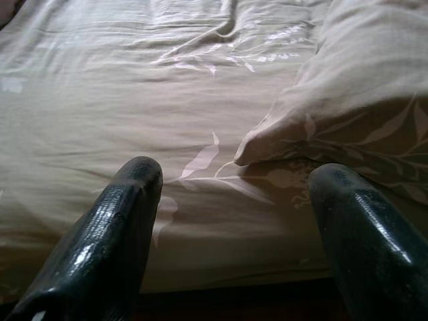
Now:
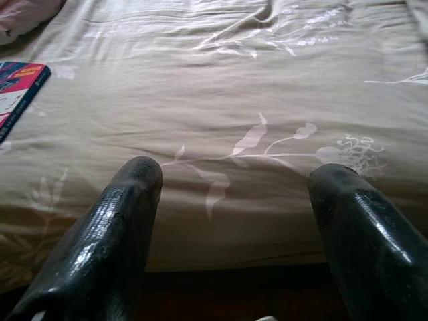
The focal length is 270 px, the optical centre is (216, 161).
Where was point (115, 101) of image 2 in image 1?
[63, 118]
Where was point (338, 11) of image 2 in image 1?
[299, 28]
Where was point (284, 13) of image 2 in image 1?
[246, 28]
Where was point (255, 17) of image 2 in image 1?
[217, 32]
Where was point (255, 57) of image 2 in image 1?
[213, 73]
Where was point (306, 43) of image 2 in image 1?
[266, 59]
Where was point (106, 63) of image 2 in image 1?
[58, 77]
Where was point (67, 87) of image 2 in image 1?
[12, 102]
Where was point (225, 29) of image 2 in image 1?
[185, 43]
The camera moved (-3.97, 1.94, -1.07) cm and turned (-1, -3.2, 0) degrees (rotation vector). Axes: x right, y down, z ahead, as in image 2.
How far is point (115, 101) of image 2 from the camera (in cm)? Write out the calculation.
In image 1: (63, 118)
Lens distortion: small
With the camera's turn undone = (63, 118) rotated by (1, 3.2, 0) degrees = (82, 114)
Disparity in x = 82 - 115 = -33 px
Pixels from centre = 82 - 216 = -134 px
Depth = (focal length × move right - pixels from centre × move ahead) / disparity = (270 × (-3.97) - (-134) × (-1.07)) / (-33) = (-1071.9 - 143.38) / (-33) = -1215.28 / (-33) = 36.8 cm
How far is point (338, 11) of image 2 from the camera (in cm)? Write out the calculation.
In image 1: (299, 28)
Lens distortion: small
With the camera's turn undone = (299, 28) rotated by (1, 3.2, 0) degrees = (317, 19)
Disparity in x = 317 - 338 = -21 px
Pixels from centre = 317 - 216 = 101 px
Depth = (focal length × move right - pixels from centre × move ahead) / disparity = (270 × (-3.97) - 101 × (-1.07)) / (-21) = (-1071.9 - (-108.07)) / (-21) = -963.83 / (-21) = 45.9 cm
